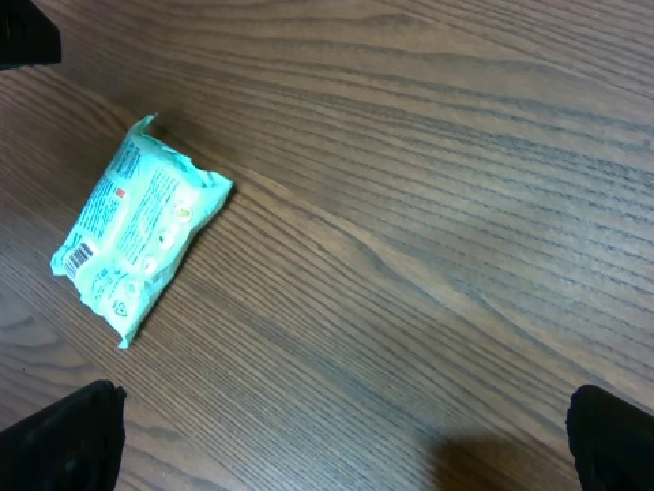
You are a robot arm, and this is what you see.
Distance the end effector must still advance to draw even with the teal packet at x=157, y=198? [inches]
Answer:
6.7 in.
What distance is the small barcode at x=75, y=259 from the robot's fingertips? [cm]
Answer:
25.8 cm.
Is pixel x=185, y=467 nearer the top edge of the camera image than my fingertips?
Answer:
No.
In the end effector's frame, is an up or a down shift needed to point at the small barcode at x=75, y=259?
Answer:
Down.
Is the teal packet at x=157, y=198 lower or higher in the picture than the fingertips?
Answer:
Higher.
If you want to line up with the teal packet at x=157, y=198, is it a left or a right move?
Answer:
Left.
